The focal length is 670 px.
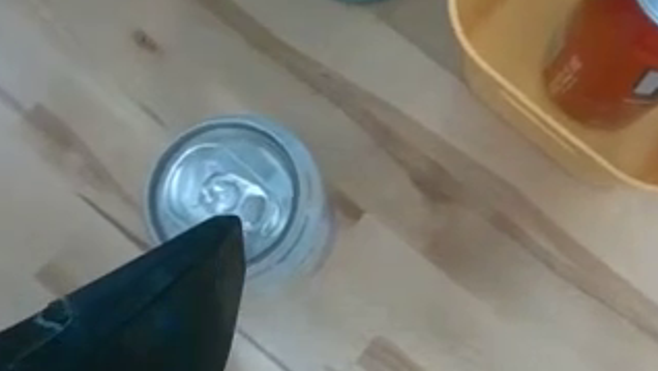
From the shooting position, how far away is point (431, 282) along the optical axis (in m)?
0.350

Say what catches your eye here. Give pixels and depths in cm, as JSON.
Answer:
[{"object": "silver-grey can", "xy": [232, 189], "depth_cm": 24.2}]

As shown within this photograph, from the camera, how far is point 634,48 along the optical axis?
0.253 metres

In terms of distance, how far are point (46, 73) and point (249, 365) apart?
0.625 feet

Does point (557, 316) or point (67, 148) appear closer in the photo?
point (557, 316)

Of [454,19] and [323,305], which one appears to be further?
[323,305]

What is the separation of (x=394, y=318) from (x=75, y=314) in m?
0.285

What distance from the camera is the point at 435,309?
13.71 inches

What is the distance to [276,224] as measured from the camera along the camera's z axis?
243 millimetres

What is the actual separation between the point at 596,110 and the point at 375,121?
0.380 ft

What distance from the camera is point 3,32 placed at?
38.6cm

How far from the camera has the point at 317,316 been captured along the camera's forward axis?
1.155 ft

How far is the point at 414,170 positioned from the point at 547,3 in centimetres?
12.3

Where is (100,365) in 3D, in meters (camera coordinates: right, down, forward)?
(-0.022, 0.017, 0.070)

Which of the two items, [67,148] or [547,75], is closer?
[547,75]

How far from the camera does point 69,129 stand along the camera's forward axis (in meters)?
0.375

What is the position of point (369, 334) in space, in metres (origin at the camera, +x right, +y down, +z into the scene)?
(0.022, 0.075, 0.349)

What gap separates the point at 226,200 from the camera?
24.1cm
